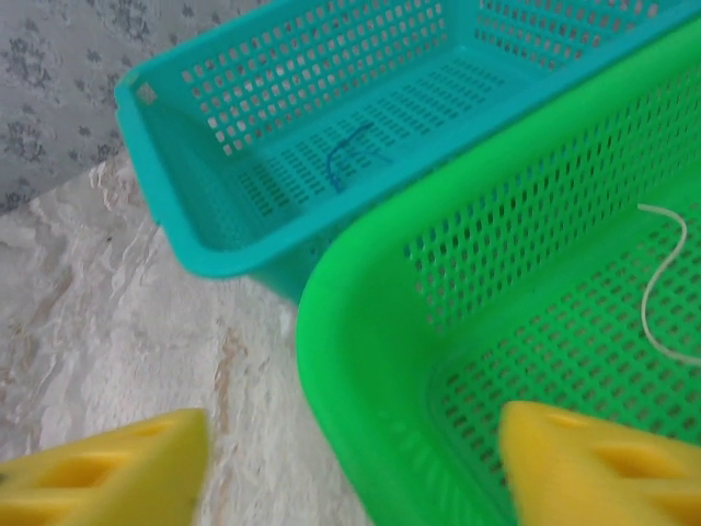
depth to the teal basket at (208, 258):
18 cm
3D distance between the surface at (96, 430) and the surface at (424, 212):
24 cm
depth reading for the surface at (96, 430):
27 cm
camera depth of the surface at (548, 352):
23 cm
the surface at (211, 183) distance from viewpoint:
33 cm
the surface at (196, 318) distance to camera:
30 cm
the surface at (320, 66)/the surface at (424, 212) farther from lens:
the surface at (320, 66)
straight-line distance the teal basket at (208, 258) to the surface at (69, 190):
36 cm
